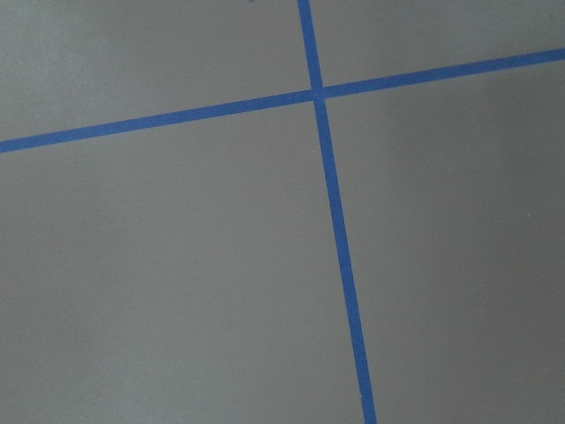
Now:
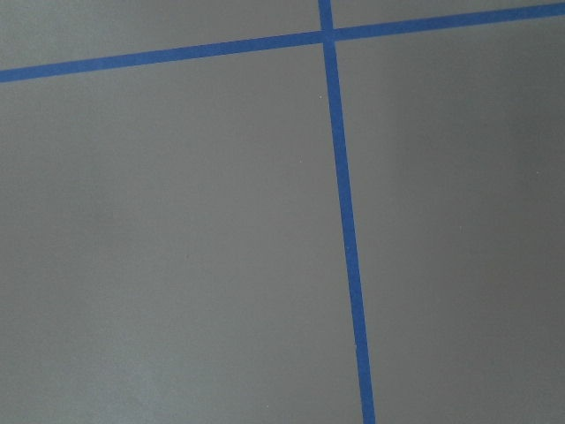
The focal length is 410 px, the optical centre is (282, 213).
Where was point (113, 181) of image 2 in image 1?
[117, 241]
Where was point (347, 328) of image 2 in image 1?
[351, 376]
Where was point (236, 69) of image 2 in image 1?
[231, 129]
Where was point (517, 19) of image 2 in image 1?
[498, 69]
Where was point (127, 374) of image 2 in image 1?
out of view
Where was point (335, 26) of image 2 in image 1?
[324, 85]
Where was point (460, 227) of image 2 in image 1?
[457, 271]
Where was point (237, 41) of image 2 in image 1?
[231, 102]
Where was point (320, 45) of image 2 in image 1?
[311, 103]
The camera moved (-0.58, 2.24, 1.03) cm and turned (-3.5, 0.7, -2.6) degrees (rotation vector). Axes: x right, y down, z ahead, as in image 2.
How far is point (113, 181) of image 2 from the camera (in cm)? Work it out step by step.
Same point in image 1: (117, 241)
Lens distortion: small
With the camera's turn undone = (117, 241) rotated by (3.5, -0.7, 2.6) degrees = (111, 208)
Disparity in y = 208 - 181 = 27 px
Pixels from centre = 208 - 213 = -5 px
Depth = (focal length * move down - pixels from centre * move ahead) / disparity = (410 * 2.24 - (-5) * 1.03) / 27 = (918.4 - (-5.15)) / 27 = 923.55 / 27 = 34.2 cm
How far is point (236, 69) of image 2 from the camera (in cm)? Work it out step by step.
Same point in image 1: (231, 129)
Lens distortion: small
With the camera's turn undone = (231, 129) rotated by (3.5, -0.7, 2.6) degrees = (230, 100)
Disparity in y = 100 - 69 = 31 px
Pixels from centre = 100 - 213 = -113 px
Depth = (focal length * move down - pixels from centre * move ahead) / disparity = (410 * 2.24 - (-113) * 1.03) / 31 = (918.4 - (-116.39)) / 31 = 1034.79 / 31 = 33.4 cm
